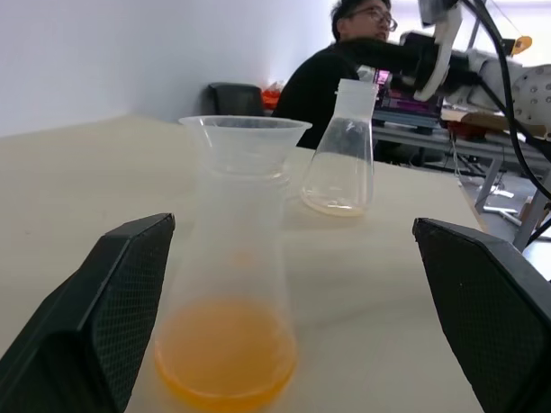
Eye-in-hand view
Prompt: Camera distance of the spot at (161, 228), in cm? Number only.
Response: 8.9

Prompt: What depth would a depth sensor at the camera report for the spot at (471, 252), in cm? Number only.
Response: 7.5

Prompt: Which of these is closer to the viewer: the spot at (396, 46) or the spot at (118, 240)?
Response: spot at (118, 240)

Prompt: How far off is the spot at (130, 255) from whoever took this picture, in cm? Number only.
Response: 6.9

